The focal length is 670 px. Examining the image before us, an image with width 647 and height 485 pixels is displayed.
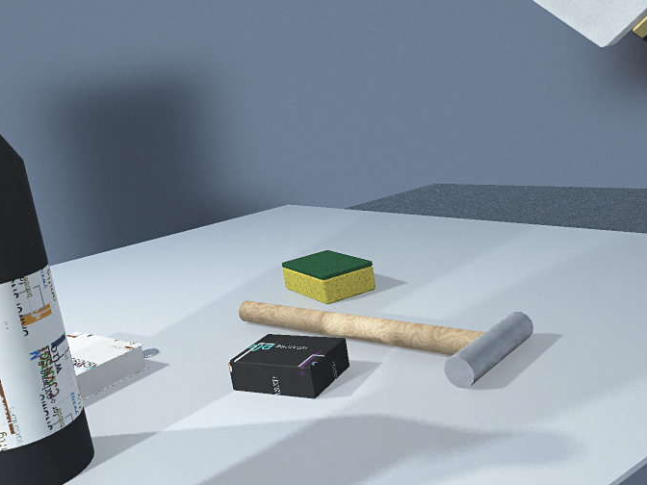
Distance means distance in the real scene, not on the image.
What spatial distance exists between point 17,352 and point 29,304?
0.110ft

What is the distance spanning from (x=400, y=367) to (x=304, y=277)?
0.266 m

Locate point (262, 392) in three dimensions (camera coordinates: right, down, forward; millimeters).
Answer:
(-53, 131, 586)

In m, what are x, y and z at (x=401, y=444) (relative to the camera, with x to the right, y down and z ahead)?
(0.054, 0.141, 0.472)

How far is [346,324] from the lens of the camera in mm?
671

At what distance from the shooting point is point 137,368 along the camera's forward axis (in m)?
0.679

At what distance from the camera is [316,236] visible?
1209 millimetres

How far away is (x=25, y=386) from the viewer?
461mm

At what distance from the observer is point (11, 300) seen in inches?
17.77

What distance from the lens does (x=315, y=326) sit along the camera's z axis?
2.289ft

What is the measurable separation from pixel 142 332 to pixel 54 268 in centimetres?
56.1

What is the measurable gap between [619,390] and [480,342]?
0.357 feet

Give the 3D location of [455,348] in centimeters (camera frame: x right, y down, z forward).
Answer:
(11.5, 9.3, 58.9)

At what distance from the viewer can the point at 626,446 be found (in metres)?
0.430

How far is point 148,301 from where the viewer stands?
943 mm

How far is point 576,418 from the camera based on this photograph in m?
0.473
